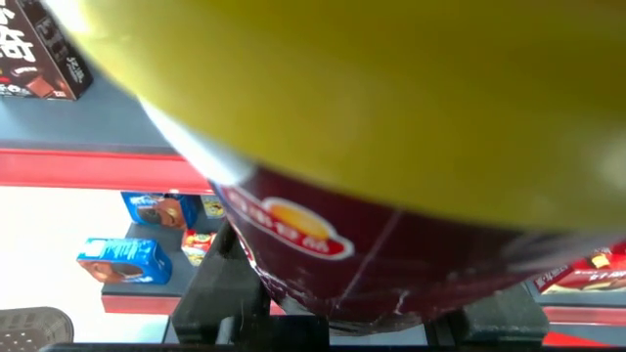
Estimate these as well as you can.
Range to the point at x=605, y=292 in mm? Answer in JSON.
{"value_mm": 693}
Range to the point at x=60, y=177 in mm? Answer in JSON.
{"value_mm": 319}
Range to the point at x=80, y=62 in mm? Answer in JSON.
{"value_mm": 351}
